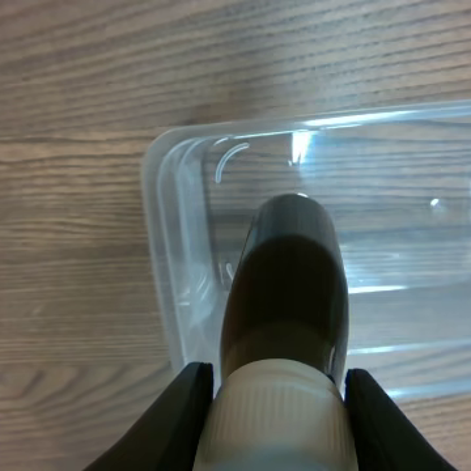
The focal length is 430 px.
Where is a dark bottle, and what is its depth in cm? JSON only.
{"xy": [287, 318], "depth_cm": 10.2}
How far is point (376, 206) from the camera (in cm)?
27.7
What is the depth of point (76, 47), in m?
0.245
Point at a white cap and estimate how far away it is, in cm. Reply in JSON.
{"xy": [278, 423], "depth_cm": 7.3}
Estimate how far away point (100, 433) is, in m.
0.321
